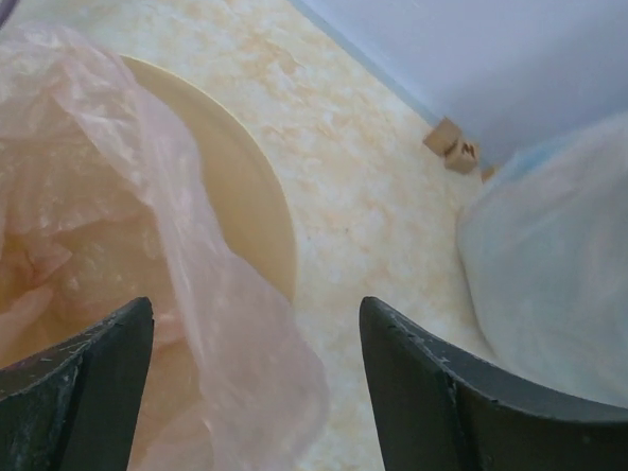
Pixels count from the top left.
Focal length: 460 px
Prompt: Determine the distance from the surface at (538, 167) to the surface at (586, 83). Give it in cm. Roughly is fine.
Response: 14 cm.

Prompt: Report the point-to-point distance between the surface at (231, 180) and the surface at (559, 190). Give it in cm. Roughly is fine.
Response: 27 cm.

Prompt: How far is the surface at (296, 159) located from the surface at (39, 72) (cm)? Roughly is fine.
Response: 35 cm.

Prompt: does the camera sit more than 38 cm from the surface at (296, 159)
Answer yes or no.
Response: Yes.

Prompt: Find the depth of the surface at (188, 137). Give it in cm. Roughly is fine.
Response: 21 cm.

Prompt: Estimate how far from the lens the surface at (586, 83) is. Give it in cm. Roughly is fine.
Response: 51 cm.

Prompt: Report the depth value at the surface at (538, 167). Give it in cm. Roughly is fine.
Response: 44 cm.

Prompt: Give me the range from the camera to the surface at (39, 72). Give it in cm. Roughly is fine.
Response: 22 cm.

